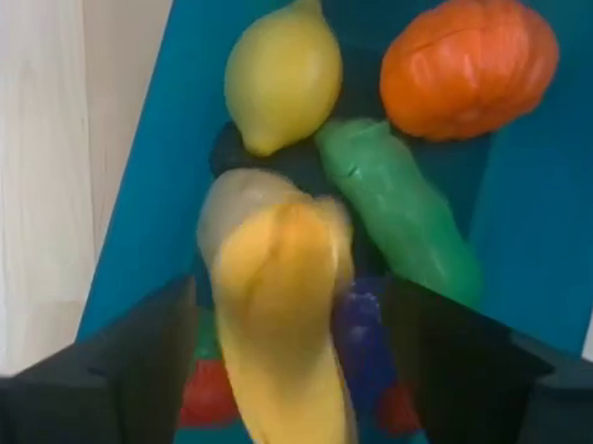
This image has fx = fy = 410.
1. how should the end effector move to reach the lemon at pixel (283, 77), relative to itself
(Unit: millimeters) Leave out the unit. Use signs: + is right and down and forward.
4, -54, 54
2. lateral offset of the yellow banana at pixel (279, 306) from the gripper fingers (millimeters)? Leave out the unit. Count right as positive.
-1
